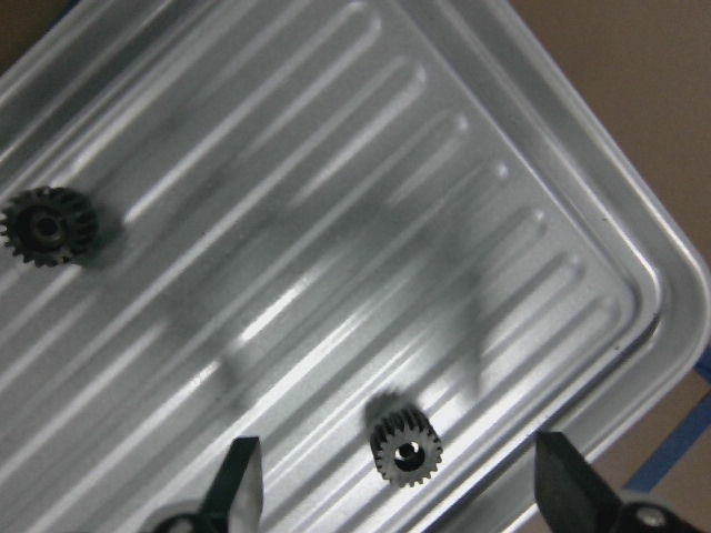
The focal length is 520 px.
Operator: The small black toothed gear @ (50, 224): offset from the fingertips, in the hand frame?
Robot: 3.8 inches left / 2.8 inches up / 0.4 inches back
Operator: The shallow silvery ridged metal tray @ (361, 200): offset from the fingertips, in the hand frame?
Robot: 0.4 inches left / 3.1 inches up / 0.3 inches forward
